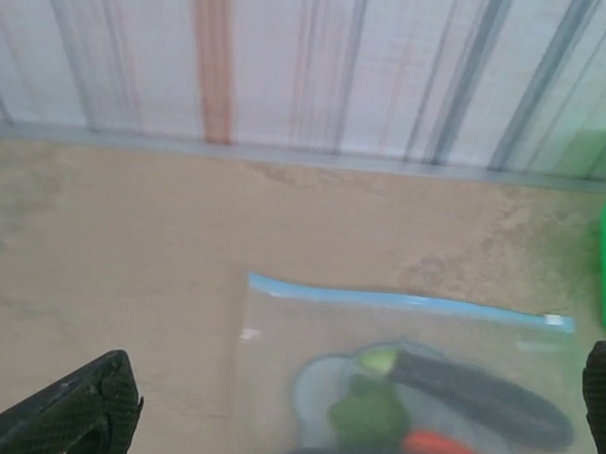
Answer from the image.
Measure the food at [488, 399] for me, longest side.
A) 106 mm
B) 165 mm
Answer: B
